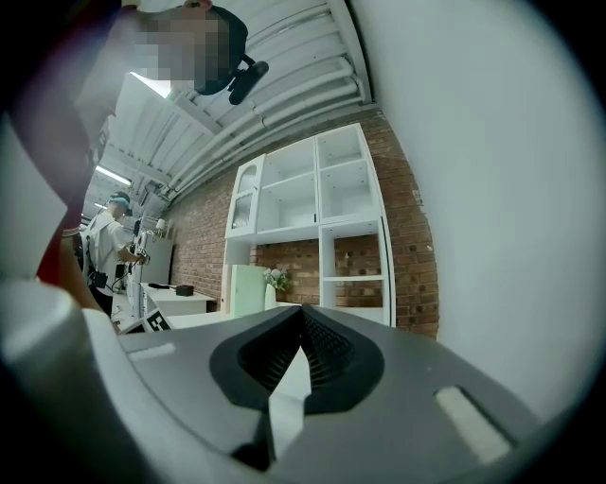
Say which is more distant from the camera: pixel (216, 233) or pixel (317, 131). pixel (216, 233)
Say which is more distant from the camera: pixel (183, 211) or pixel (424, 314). pixel (183, 211)
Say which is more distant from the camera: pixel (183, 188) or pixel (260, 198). pixel (183, 188)
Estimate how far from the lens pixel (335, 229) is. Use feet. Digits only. 2
